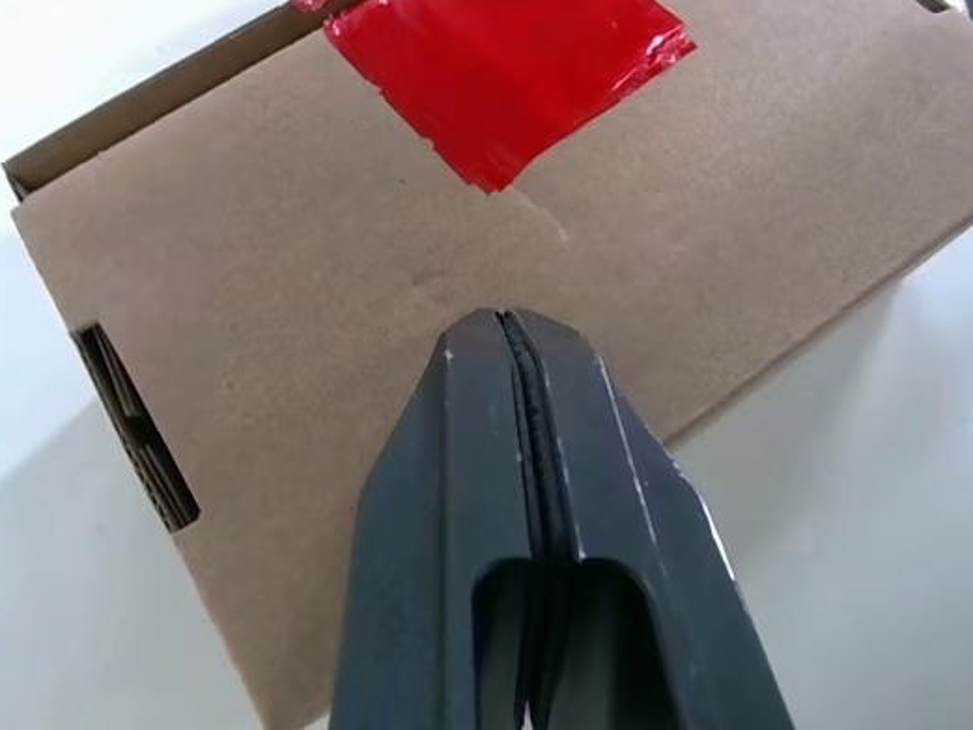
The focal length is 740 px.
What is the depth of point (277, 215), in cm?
11.6
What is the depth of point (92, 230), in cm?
11.8
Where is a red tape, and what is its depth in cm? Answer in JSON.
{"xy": [514, 40], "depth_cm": 12.8}
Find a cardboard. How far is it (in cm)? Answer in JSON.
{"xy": [256, 267], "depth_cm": 11.2}
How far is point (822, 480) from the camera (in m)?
0.158
